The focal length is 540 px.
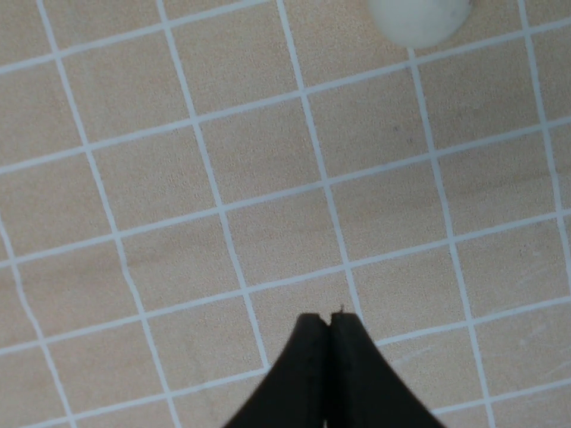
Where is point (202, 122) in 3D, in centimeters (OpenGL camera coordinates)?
(-3.5, 3.9, -23.0)

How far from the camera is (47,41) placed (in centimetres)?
22.7

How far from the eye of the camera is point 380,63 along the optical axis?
222 millimetres

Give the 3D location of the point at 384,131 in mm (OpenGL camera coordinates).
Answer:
(42, 35, -226)

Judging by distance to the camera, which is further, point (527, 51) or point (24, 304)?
point (24, 304)

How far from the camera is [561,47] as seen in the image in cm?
21.7

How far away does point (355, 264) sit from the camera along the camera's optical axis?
9.32 inches

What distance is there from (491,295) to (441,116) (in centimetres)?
8.3

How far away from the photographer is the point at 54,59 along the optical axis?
229 mm

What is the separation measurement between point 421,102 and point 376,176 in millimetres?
36

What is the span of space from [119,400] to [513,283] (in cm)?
18.7

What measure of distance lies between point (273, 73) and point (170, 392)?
5.96 inches

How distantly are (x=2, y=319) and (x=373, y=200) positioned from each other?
0.174 m

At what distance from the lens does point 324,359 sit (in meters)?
0.094

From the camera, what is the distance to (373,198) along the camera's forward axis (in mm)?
231

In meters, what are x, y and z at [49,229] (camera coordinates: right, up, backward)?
(-0.102, -0.007, -0.241)

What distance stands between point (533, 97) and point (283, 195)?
0.113m

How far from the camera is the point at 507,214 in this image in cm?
23.0

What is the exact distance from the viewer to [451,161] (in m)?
0.227

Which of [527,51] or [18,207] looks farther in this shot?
[18,207]
